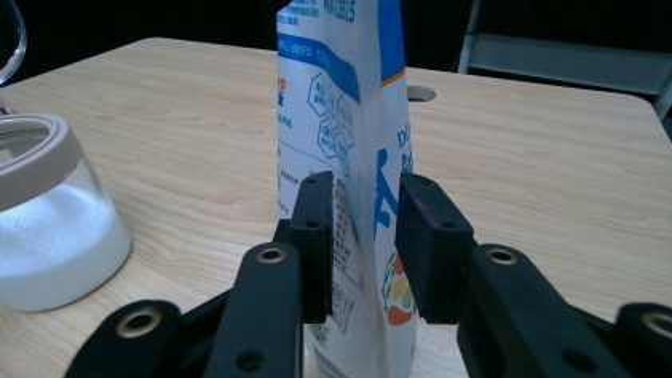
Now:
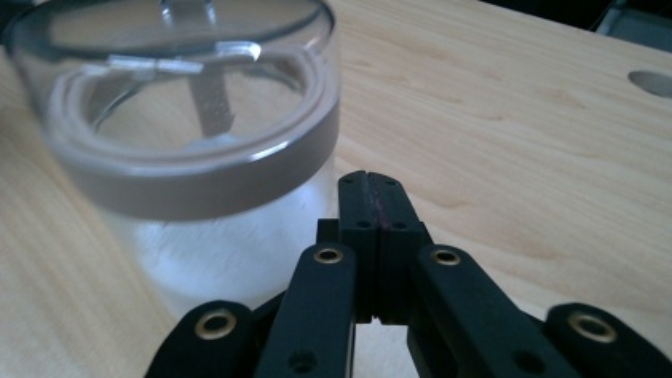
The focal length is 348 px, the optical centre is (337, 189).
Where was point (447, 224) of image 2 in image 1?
[224, 214]
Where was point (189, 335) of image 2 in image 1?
on the gripper
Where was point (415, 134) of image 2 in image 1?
[220, 161]
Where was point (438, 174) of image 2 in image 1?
[228, 184]
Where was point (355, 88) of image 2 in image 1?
[184, 137]
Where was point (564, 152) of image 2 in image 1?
hidden
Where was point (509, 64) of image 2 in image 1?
hidden
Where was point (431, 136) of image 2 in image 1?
[232, 160]
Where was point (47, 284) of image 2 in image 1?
out of view
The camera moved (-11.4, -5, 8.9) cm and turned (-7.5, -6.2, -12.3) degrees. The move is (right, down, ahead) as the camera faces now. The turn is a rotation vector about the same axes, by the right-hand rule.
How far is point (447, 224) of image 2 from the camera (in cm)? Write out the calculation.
Match in image 1: (224, 214)
Lens distortion: small
Without the rotation = (224, 214) rotated by (7.5, 6.2, 12.3) degrees = (266, 149)
Disparity in x = 266 − 447 = -181 px
Pixels from centre = 266 − 337 = -71 px
Depth = (focal length × move right − pixels from centre × move ahead) ÷ disparity = (348 × (-11.4) − (-71) × 8.9) ÷ (-181) = (-3967.2 − (-631.9)) ÷ (-181) = -3335.3 ÷ (-181) = 18.4 cm
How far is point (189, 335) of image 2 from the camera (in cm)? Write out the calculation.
Match in image 1: it moves with the camera, so can't triangulate
Depth ≈ 5.5 cm
